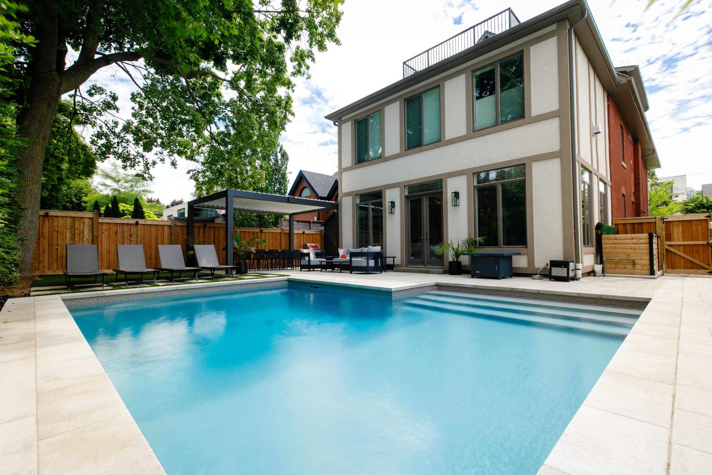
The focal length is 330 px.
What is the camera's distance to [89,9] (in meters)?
7.78

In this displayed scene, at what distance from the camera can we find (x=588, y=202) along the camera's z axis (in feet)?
28.2

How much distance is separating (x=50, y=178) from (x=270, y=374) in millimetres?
13169

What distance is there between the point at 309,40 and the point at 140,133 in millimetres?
6631

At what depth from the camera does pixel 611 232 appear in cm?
913

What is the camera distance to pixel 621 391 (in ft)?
6.57

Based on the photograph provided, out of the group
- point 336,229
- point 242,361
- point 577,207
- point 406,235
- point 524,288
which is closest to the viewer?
point 242,361

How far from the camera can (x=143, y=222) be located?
10966 millimetres

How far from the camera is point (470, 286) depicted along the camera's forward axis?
6.92 m

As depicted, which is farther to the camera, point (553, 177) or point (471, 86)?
point (471, 86)

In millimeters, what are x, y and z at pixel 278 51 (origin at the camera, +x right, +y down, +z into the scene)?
(-2400, -5775, 10223)

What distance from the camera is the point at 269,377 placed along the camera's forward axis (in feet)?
10.6

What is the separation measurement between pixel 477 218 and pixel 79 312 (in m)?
9.01

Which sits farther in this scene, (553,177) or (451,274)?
(451,274)

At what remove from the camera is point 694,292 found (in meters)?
5.58

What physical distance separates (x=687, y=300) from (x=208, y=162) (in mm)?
12947

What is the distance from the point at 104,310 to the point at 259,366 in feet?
14.4

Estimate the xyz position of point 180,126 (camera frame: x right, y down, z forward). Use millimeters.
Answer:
(-6007, -3781, 11296)

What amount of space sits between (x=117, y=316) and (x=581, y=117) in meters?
10.9

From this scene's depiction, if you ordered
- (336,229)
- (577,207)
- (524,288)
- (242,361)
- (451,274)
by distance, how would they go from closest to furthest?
(242,361)
(524,288)
(577,207)
(451,274)
(336,229)

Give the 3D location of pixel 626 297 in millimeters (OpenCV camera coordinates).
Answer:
(4207, 936, 5089)

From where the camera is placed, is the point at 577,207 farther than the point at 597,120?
No

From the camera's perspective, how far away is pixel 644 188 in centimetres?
1616
